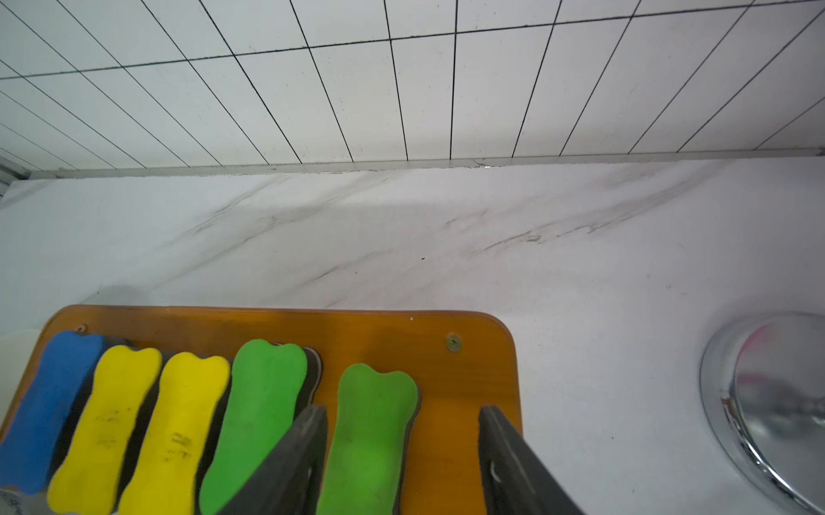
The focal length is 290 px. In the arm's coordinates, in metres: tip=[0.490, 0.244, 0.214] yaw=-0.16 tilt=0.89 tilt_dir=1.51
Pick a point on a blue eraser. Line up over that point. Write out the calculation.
Blue eraser: pixel (73, 352)
Going straight down, the gripper lands at: (415, 414)
Offset right in the picture ≈ -0.192 m
Offset up in the picture ≈ 0.026 m
Picture right, in the arm's axes = (cos(yaw), sin(yaw)) = (cos(-0.16), sin(-0.16)) = (0.987, -0.159)
Picture up, in the arm's axes = (-sin(yaw), cos(yaw)) = (0.159, 0.987)
Move = offset right · picture right + offset up · picture up = -0.192 · (0.987, -0.159) + 0.026 · (0.159, 0.987) = (-0.185, 0.056) m
Target = tip + move = (0.490, 0.244) + (-0.185, 0.056) = (0.305, 0.300) m
Length of the move = √((-0.185)² + 0.056²) = 0.193 m
Lined up before moving (within 0.02 m)? 0.193 ≥ 0.02, so no
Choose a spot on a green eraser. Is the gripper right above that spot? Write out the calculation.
Green eraser: pixel (276, 372)
Going straight down, the gripper lands at: (415, 414)
Offset right in the picture ≈ -0.067 m
Offset up in the picture ≈ 0.016 m
Picture right, in the arm's axes = (cos(yaw), sin(yaw)) = (cos(-0.16), sin(-0.16)) = (0.987, -0.159)
Picture up, in the arm's axes = (-sin(yaw), cos(yaw)) = (0.159, 0.987)
Move = offset right · picture right + offset up · picture up = -0.067 · (0.987, -0.159) + 0.016 · (0.159, 0.987) = (-0.064, 0.026) m
Target = tip + move = (0.490, 0.244) + (-0.064, 0.026) = (0.426, 0.270) m
Length of the move = √((-0.064)² + 0.026²) = 0.069 m
Lined up (within 0.02 m)? 0.069 ≥ 0.02, so no
